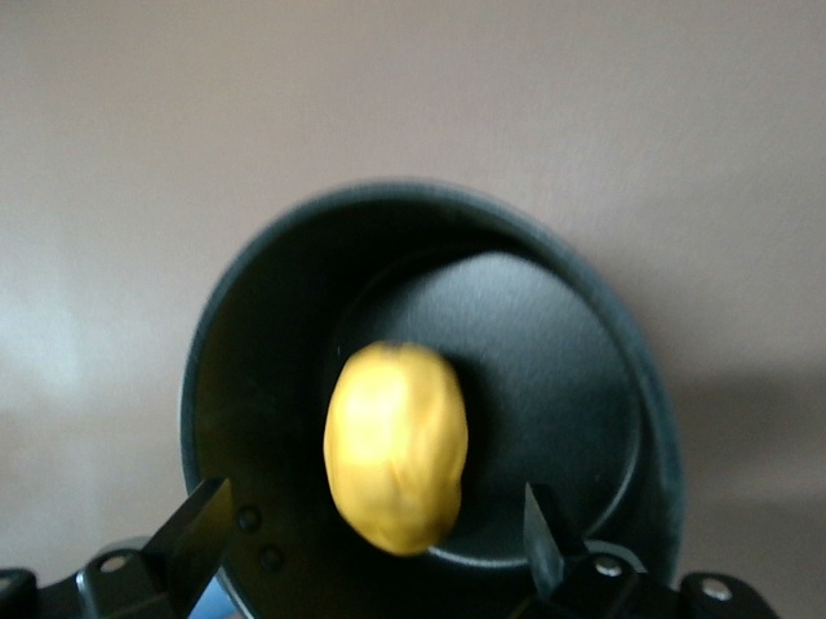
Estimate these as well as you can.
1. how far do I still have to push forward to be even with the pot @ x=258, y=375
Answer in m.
Approx. 0.065 m.
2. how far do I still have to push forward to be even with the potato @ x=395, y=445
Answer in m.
Approx. 0.021 m.
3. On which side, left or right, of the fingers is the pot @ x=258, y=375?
Easy: left.
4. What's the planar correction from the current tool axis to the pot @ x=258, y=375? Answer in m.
You'd move 0.060 m to the left and 0.023 m up.
